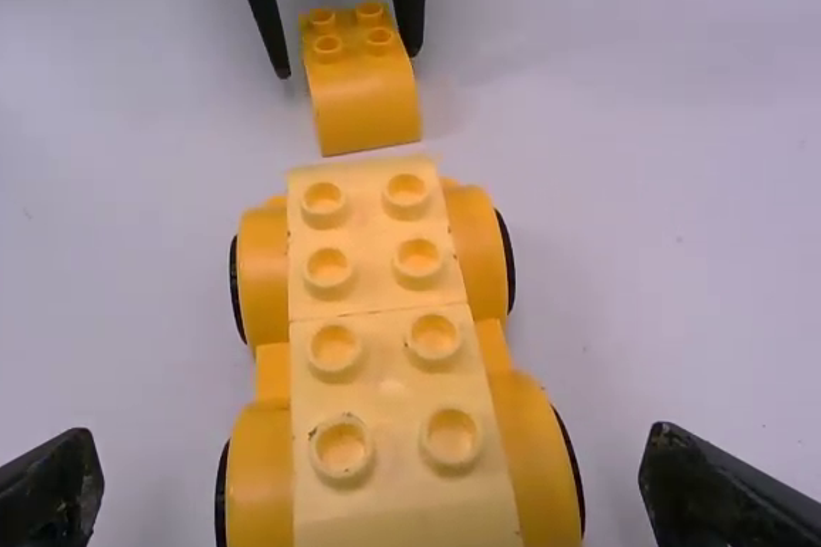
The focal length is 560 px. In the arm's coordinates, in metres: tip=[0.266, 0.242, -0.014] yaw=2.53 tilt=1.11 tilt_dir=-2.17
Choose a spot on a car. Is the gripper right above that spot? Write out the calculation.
Car: pixel (381, 291)
Where the gripper would land: (372, 458)
Error right in the image ≈ 0.003 m
Error up in the image ≈ 0.025 m
Image right, in the arm's axes = (cos(yaw), sin(yaw)) = (cos(2.53), sin(2.53)) = (-0.819, 0.574)
Image up, in the arm's axes = (-sin(yaw), cos(yaw)) = (-0.574, -0.819)
Move = error right * image right + error up * image up = 0.003 * (-0.819, 0.574) + 0.025 * (-0.574, -0.819) = (-0.017, -0.019) m
Target = tip + move = (0.266, 0.242) + (-0.017, -0.019) = (0.249, 0.223) m
Distance to move = sqrt((-0.017)^2 + (-0.019)^2) = 0.025 m
Lined up (within 0.02 m)? 0.025 >= 0.02, so no
